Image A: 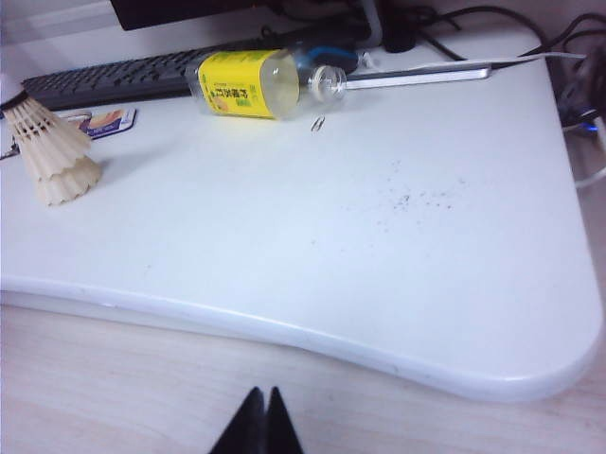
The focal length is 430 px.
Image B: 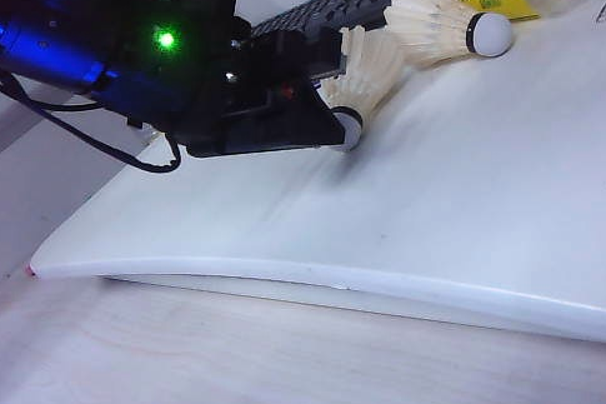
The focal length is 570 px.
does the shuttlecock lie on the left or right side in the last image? right
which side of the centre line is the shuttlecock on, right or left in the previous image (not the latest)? left
